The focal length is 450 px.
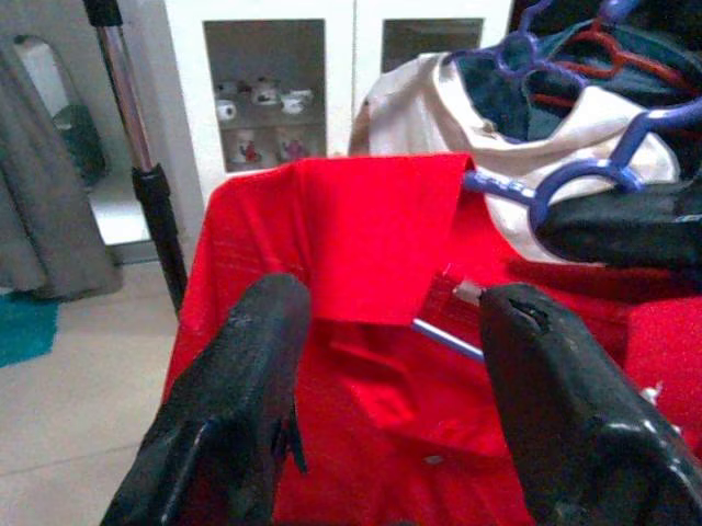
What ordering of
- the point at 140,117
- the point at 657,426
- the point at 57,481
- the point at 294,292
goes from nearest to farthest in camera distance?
the point at 657,426 < the point at 294,292 < the point at 140,117 < the point at 57,481

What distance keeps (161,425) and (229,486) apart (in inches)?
0.52

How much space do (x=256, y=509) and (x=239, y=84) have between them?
95.8 centimetres

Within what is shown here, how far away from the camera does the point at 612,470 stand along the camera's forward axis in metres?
0.060

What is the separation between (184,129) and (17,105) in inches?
14.72

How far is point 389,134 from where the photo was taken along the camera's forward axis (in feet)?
1.791

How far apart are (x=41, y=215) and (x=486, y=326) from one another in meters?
1.266

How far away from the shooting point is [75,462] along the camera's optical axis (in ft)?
2.904

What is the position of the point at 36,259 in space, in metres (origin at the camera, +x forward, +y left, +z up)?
(1.138, 0.817, 0.010)

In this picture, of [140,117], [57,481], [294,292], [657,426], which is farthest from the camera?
[57,481]

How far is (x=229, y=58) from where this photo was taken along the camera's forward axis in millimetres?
873

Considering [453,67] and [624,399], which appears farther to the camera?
[453,67]

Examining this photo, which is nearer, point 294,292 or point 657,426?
point 657,426

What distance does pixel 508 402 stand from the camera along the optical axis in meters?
0.083

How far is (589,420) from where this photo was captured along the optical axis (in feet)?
0.198

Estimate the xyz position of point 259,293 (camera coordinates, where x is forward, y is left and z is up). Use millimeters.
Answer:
(85, 18, -6)

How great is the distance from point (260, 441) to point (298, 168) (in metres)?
0.158

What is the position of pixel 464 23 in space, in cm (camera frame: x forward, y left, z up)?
(96.4, -23.9, 52.2)

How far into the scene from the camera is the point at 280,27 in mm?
871

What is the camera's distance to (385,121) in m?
0.542

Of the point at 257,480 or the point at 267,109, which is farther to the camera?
the point at 267,109

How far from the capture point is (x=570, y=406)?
0.207 feet

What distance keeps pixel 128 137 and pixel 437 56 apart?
32.4 centimetres
